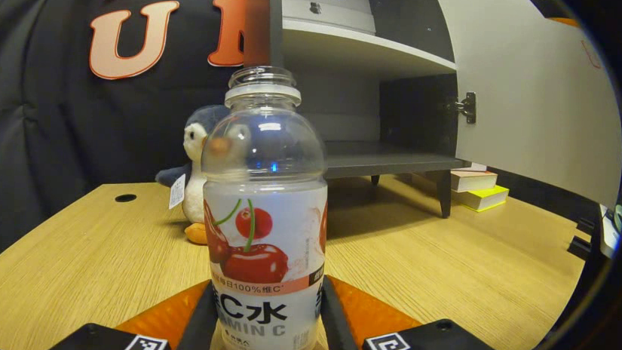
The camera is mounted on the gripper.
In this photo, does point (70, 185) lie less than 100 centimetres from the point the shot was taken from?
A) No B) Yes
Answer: B
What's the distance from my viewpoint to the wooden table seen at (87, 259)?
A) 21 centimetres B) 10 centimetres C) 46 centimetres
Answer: A
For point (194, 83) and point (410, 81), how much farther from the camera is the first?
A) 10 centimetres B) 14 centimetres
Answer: A
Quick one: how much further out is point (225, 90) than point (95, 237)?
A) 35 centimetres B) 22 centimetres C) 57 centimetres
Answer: A
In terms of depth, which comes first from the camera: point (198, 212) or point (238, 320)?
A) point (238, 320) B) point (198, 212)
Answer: A
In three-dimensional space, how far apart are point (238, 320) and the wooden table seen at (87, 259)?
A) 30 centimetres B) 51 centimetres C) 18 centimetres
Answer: A
